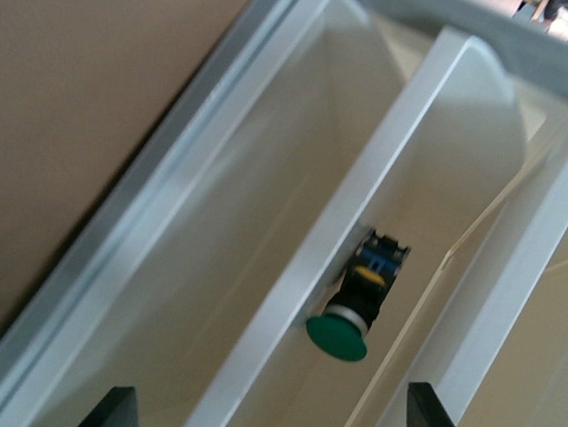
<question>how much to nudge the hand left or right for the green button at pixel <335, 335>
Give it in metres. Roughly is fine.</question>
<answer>Roughly 0.03 m to the right.</answer>
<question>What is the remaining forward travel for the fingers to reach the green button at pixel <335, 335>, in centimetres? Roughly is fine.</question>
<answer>Roughly 12 cm.</answer>
